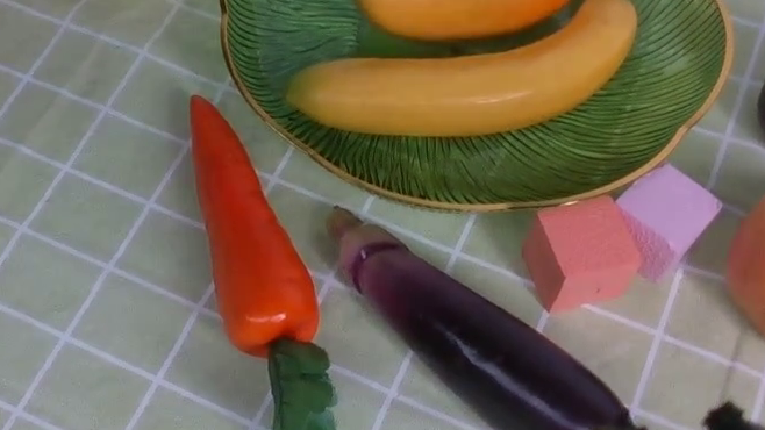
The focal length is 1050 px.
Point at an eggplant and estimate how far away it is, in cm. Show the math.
Position in the image: (535, 394)
Opposite edges: (438, 376), (494, 303)
Size in the image = √((494 - 438)² + (376 - 303)²) = 92 px
Real size ≈ 3.9 cm
Depth = focal length · real size / size in the image = 1050 · 3.9 / 92 = 44.5 cm
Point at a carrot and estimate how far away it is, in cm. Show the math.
Position in the image: (262, 278)
Opposite edges: (218, 311), (313, 287)
Size in the image = √((313 - 218)² + (311 - 287)²) = 98 px
Real size ≈ 4.2 cm
Depth = focal length · real size / size in the image = 1050 · 4.2 / 98 = 45.0 cm
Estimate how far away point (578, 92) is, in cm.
49.2
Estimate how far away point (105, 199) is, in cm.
51.6
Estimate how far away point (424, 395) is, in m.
0.463
